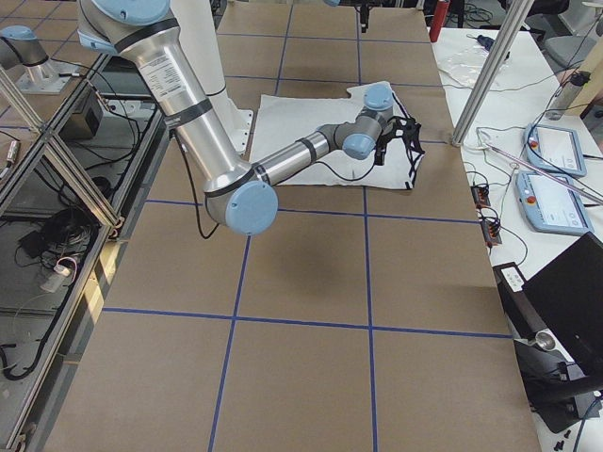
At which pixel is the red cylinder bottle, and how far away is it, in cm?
(440, 15), 199.8 cm
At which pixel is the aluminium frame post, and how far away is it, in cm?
(491, 70), 115.8 cm
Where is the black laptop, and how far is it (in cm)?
(555, 315), 93.3 cm
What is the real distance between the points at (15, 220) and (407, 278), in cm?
228.1
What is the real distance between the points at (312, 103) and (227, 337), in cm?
109.9
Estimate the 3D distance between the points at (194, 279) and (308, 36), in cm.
153.5
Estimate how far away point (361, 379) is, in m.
0.929
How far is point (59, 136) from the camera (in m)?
1.615
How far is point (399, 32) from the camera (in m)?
1.973
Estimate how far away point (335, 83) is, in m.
1.692
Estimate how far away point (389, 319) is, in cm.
102.1
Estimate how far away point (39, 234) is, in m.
2.020
